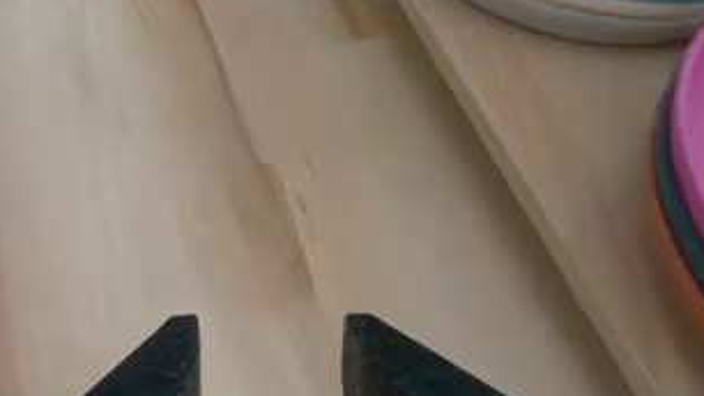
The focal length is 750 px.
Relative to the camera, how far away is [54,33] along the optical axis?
1.248 feet

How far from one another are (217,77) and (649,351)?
0.227 metres

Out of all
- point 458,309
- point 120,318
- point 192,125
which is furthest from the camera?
point 192,125

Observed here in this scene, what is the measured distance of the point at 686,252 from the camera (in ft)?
0.806

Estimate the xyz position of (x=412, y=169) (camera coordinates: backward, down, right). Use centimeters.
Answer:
(-35.9, -1.3, 2.6)

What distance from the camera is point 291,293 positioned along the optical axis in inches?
12.31

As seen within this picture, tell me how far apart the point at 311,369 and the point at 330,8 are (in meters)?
0.208

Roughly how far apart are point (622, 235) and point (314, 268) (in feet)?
0.384

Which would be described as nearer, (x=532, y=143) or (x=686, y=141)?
(x=686, y=141)

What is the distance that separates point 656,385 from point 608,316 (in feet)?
0.086

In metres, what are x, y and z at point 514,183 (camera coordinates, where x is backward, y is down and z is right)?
(-0.309, -0.006, 0.061)

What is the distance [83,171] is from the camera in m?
0.333

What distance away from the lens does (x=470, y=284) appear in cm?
32.8

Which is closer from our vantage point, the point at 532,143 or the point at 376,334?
the point at 376,334

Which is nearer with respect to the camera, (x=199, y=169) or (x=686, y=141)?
(x=686, y=141)

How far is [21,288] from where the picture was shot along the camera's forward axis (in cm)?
29.4

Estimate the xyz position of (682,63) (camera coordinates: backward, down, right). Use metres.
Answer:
(-0.278, -0.045, 0.109)

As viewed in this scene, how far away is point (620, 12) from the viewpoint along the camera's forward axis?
1.079ft

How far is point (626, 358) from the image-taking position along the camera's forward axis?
10.69 inches

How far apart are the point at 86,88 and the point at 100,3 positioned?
0.063 metres

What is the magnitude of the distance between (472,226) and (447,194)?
0.75 inches

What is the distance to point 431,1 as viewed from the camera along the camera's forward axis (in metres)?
0.356

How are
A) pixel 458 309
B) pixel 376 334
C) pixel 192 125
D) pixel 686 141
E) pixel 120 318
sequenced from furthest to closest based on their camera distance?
1. pixel 192 125
2. pixel 458 309
3. pixel 120 318
4. pixel 686 141
5. pixel 376 334
